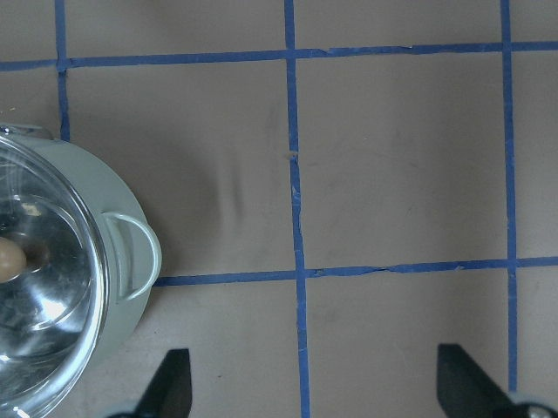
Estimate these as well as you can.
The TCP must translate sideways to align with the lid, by 9.2 in left.
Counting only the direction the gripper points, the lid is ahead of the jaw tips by 9.2 in.
